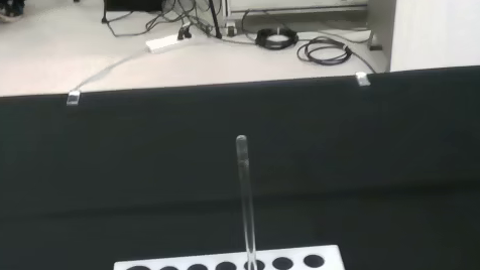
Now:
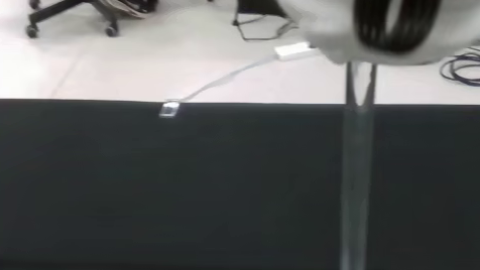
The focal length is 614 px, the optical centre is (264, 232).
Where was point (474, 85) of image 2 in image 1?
[326, 64]
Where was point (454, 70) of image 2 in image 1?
[308, 52]
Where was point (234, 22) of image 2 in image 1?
[103, 20]
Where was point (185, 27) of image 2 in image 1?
[54, 27]
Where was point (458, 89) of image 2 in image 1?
[312, 68]
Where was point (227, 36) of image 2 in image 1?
[98, 34]
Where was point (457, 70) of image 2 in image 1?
[311, 52]
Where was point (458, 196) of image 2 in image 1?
[301, 143]
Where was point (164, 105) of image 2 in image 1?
[69, 95]
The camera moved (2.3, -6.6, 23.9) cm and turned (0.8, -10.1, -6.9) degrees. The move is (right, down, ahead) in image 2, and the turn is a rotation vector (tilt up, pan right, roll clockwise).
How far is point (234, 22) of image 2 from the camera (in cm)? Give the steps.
Match in image 1: (103, 20)
Lens distortion: small
Corrected for the turn = (103, 20) rotated by (-0.8, 10.1, 6.9) degrees = (240, 24)
Disparity in x = 240 - 234 = 6 px, too small to triangulate
Depth ≈ 295.4 cm
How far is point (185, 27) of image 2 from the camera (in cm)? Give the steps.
Match in image 1: (54, 27)
Lens distortion: small
Corrected for the turn = (54, 27) rotated by (-0.8, 10.1, 6.9) degrees = (194, 28)
Disparity in x = 194 - 185 = 9 px, too small to triangulate
Depth ≈ 293.3 cm
